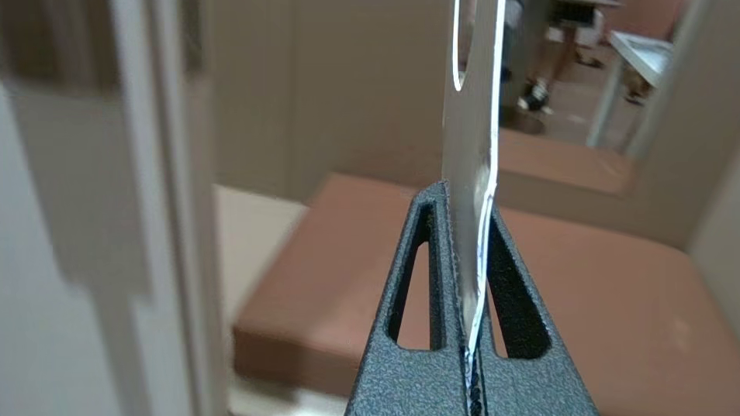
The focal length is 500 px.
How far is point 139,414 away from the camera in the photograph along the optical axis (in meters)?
0.477

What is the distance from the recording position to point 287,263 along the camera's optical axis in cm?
71.3

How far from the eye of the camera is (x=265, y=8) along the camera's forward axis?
2.812ft

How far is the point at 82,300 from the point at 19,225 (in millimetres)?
72

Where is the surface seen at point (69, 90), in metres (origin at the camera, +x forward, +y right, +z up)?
(0.303, -0.173, 0.068)

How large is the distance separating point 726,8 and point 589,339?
526 millimetres

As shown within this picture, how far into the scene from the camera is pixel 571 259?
0.803 m

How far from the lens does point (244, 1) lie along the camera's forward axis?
85.9 centimetres

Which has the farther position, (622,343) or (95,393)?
(622,343)

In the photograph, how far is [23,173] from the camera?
360 mm

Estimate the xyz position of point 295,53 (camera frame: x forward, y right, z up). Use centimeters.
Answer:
(88.5, -12.6, 26.7)

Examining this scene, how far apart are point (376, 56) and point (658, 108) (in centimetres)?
48.1

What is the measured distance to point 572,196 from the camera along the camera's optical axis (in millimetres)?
901

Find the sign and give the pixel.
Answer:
[475, 125]

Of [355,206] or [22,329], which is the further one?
[355,206]

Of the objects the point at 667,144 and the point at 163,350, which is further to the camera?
the point at 667,144

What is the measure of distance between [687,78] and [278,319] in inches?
28.32

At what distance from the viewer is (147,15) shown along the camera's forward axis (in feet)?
0.951
